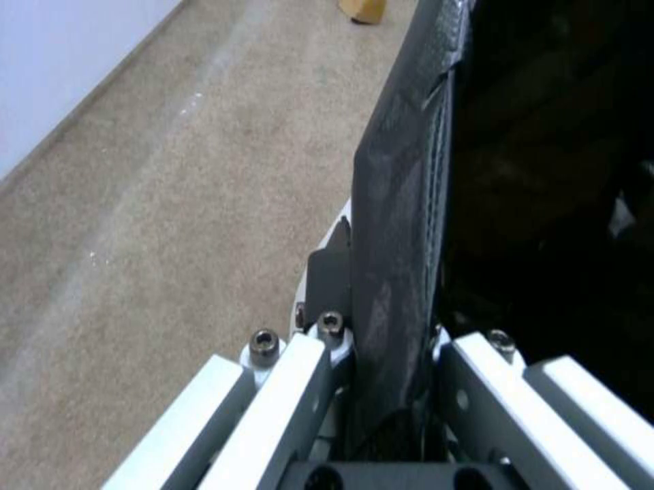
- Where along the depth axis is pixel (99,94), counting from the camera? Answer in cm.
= 61.5
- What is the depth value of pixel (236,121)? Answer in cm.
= 62.7
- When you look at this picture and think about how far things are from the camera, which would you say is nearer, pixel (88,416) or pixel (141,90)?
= pixel (88,416)
